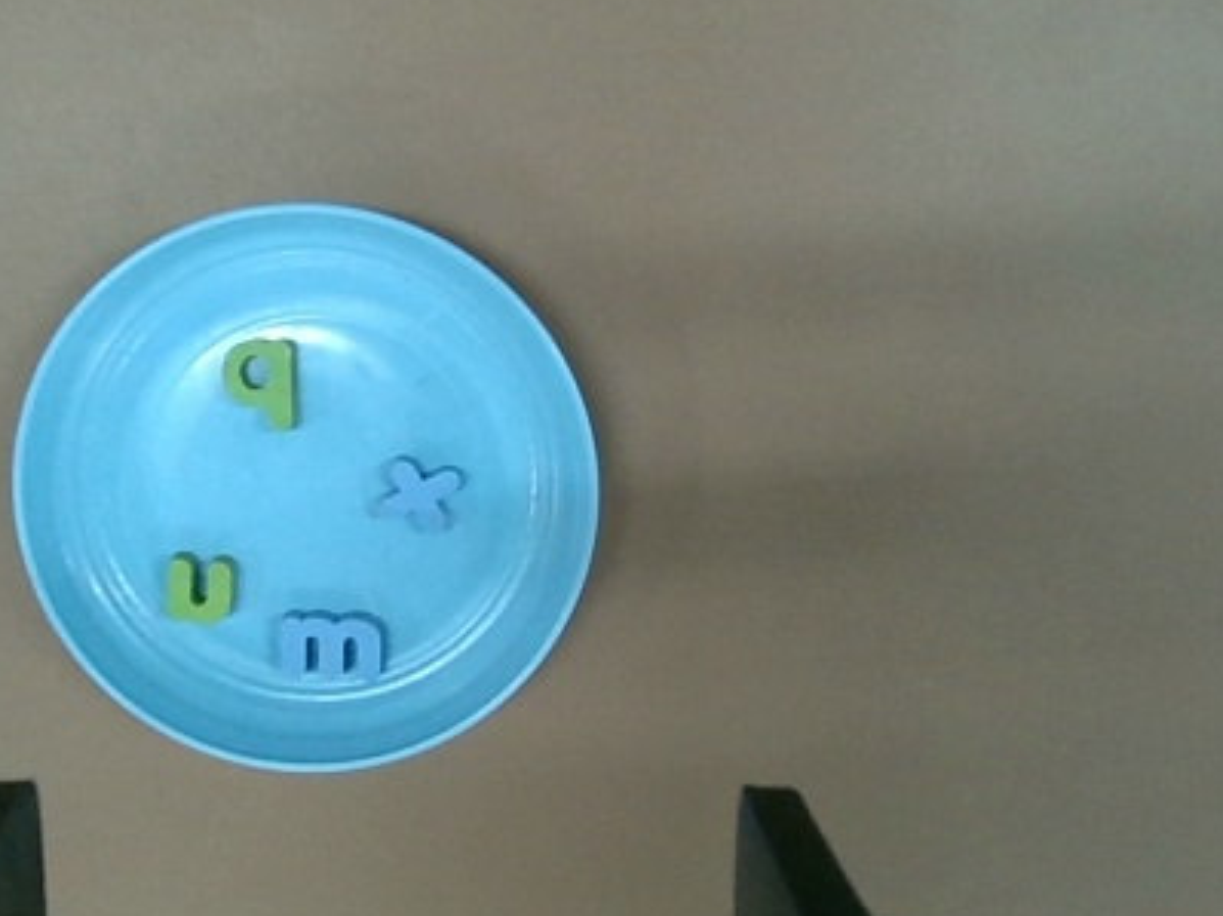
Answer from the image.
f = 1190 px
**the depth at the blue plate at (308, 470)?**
425 millimeters.

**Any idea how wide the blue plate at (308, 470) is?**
198 millimeters.

